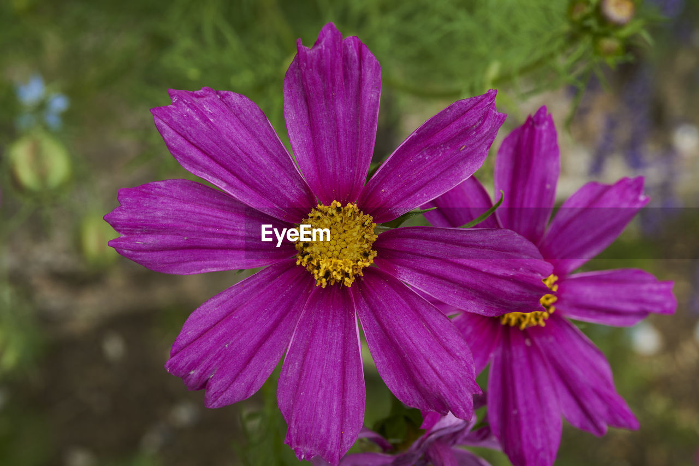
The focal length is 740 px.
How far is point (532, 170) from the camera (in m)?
0.129
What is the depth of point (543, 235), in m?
0.137
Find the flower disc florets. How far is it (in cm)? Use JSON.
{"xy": [339, 244], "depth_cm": 12.3}
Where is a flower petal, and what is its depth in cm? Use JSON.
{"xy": [192, 229], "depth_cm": 11.4}
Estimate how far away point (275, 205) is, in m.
0.121
